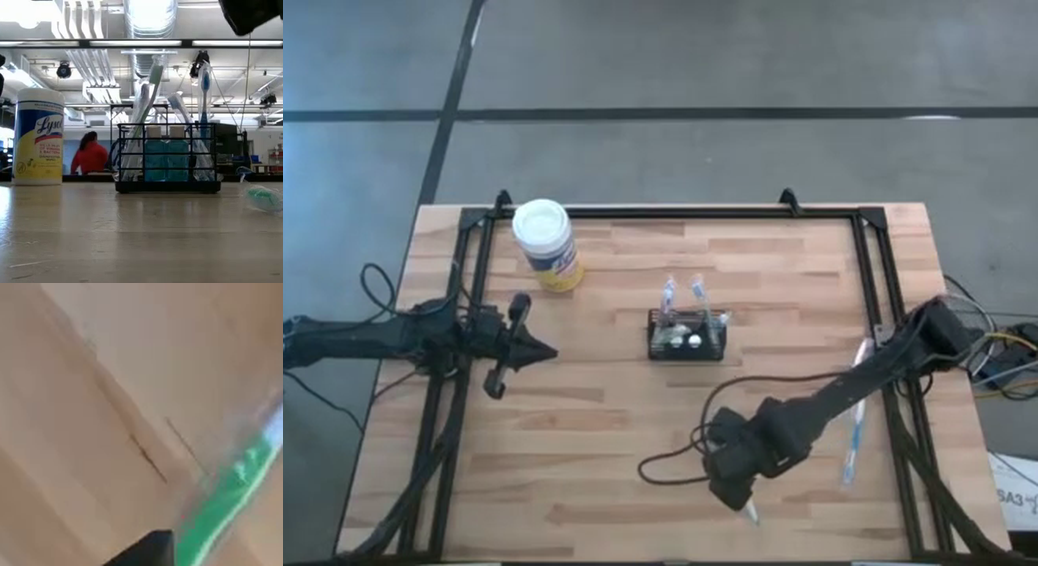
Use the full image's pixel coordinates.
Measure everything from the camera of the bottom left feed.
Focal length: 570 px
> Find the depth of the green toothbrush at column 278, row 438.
It's 6.9 in away.
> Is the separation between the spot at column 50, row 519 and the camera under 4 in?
no
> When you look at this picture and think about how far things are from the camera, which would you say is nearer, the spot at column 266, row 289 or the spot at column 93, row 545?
The spot at column 266, row 289, I think.
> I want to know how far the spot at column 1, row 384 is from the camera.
Roughly 7.6 in.
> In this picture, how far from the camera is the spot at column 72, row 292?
The camera is 7.1 in from the spot at column 72, row 292.
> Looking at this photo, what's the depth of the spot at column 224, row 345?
That's 6.9 in.
